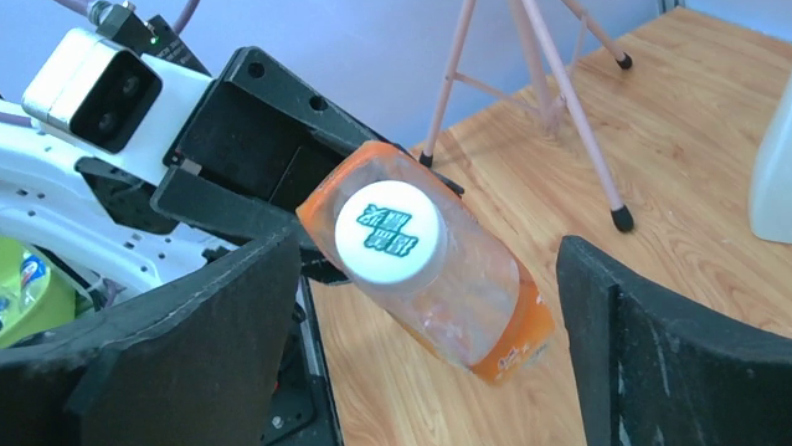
the white cap @ (389, 220) offset left or right: left 0.4 inches
